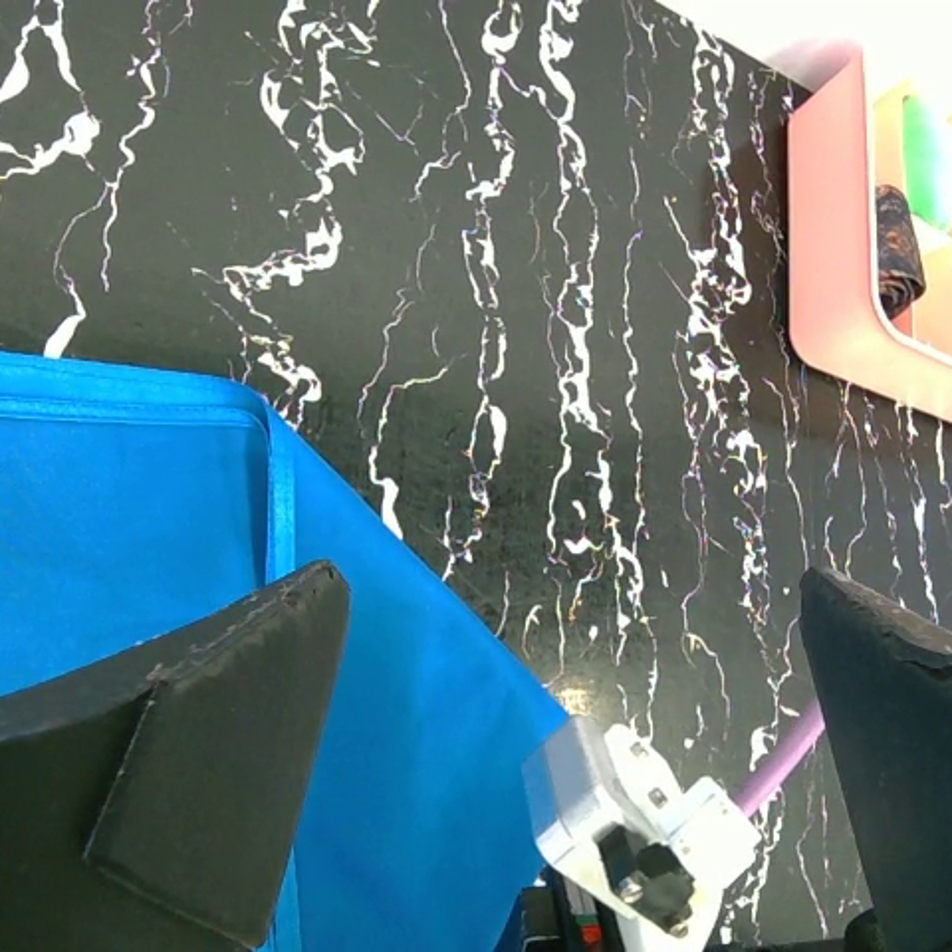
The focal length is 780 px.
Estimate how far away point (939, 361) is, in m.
0.53
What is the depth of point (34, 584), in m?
0.29
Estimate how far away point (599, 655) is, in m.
0.42
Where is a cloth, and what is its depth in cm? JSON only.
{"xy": [899, 266], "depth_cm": 50.7}
